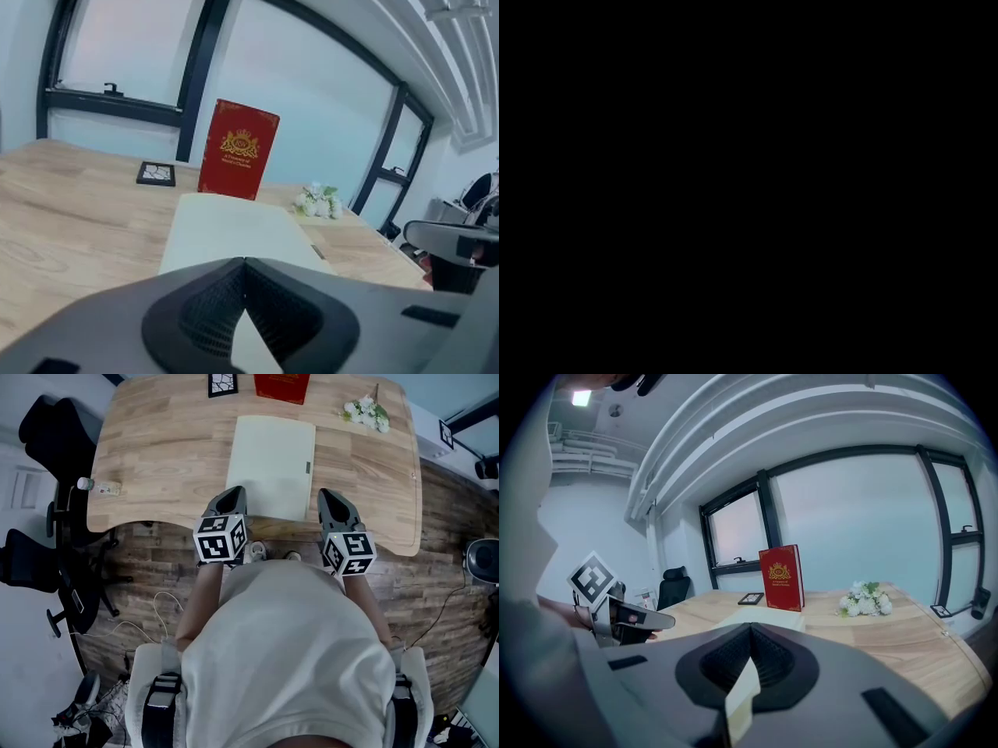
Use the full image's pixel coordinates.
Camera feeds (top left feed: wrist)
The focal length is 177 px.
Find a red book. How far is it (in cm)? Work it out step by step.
Location: (237, 150)
Edges: (206, 144), (267, 159)
Apparent size = sqrt((267 - 206)**2 + (159 - 144)**2) = 63 px
True size ~ 17.3 cm
Distance from the camera = focal length * true size / apparent size = 177 * 17.3 / 63 = 48.6 cm
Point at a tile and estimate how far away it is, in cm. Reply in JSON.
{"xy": [156, 173], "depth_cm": 52.4}
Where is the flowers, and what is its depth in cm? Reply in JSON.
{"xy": [317, 201], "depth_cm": 56.1}
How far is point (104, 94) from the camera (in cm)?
78.0
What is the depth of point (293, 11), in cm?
85.3
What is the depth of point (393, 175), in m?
1.592
